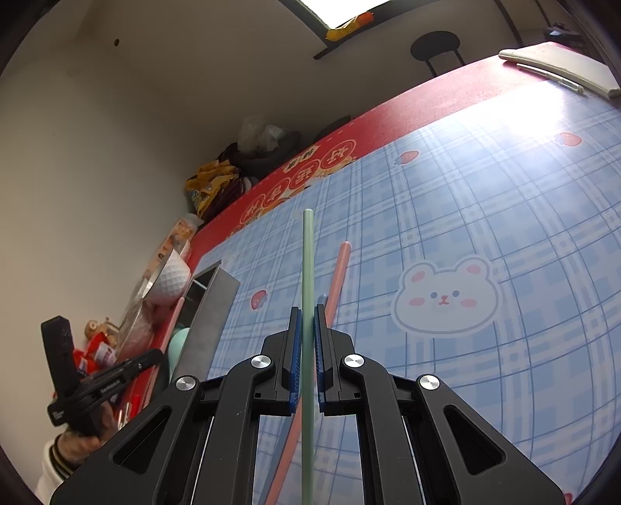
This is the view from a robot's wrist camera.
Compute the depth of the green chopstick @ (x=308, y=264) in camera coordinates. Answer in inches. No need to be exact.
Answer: 5 inches
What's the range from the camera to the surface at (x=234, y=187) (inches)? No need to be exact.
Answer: 34 inches
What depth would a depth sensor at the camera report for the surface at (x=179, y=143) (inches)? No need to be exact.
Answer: 41 inches
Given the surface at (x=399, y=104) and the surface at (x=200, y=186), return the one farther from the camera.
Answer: the surface at (x=200, y=186)
